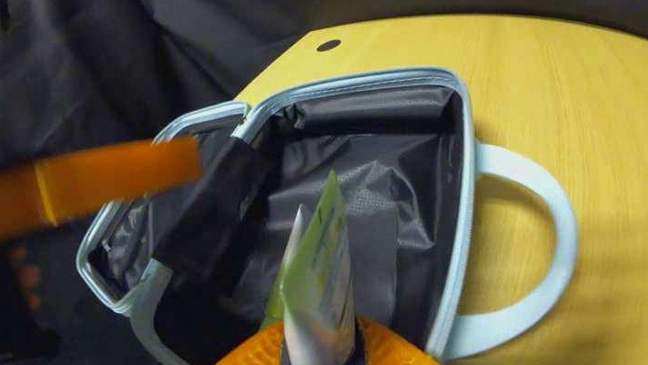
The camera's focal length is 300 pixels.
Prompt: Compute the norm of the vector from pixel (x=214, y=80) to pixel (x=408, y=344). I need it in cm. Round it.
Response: The distance of pixel (x=214, y=80) from pixel (x=408, y=344) is about 88 cm.

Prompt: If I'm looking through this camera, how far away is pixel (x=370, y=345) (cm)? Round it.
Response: The image puts pixel (x=370, y=345) at a depth of 10 cm.

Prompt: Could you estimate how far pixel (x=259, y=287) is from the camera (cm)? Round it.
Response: Pixel (x=259, y=287) lies at roughly 26 cm from the camera.

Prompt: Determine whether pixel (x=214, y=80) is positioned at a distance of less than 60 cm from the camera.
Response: No

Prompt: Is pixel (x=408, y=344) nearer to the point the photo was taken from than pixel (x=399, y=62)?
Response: Yes

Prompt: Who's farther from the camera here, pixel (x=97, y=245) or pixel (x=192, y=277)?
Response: Of pixel (x=97, y=245) and pixel (x=192, y=277), the one farther from the camera is pixel (x=97, y=245).

